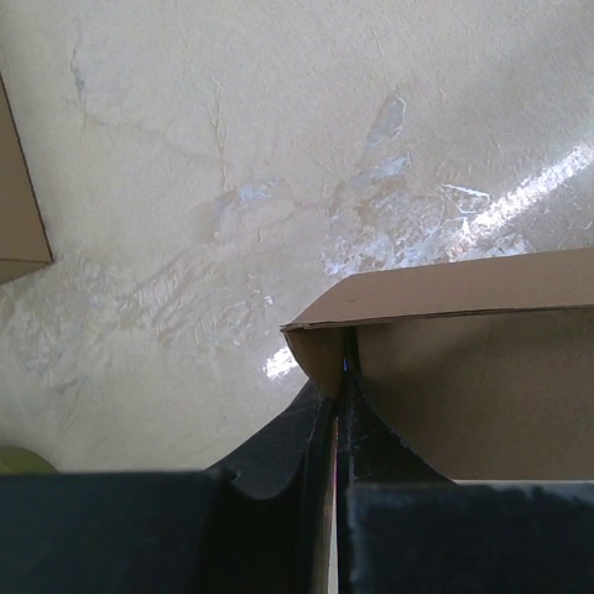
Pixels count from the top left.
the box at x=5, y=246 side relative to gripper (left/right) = left
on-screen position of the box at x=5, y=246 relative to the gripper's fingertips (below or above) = above
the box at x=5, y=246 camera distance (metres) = 0.26
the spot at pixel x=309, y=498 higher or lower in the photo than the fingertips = lower
